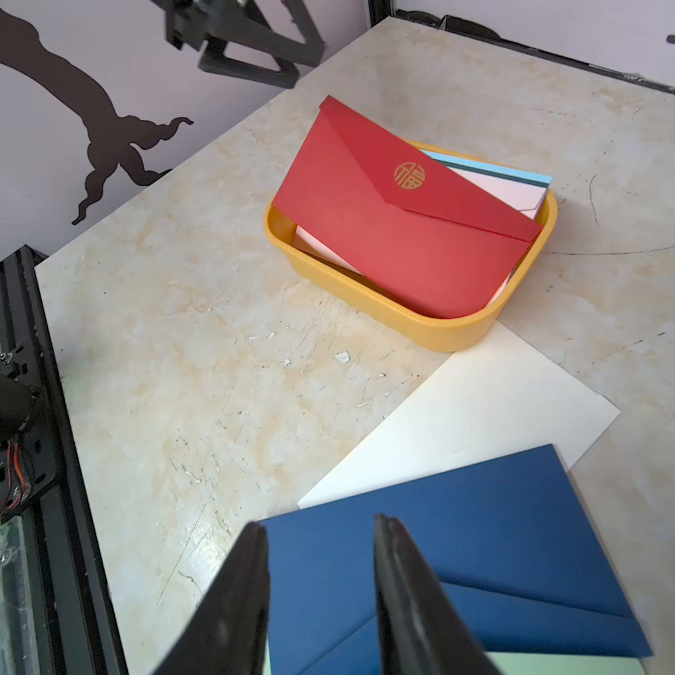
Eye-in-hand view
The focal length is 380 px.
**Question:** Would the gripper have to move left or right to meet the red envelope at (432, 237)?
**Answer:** right

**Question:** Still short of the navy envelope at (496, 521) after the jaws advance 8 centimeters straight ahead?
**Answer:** yes

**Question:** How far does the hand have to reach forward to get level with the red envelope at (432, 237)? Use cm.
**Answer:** about 25.9 centimeters

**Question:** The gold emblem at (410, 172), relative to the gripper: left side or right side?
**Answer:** right

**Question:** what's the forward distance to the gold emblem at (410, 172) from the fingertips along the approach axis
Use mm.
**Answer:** about 293 millimeters

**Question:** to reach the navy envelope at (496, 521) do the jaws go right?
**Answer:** yes

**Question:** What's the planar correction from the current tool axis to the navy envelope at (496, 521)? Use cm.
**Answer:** 11.8 centimeters right, then 13.8 centimeters down

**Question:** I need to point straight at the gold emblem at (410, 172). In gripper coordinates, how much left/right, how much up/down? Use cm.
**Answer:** 7.6 centimeters right, then 5.1 centimeters up

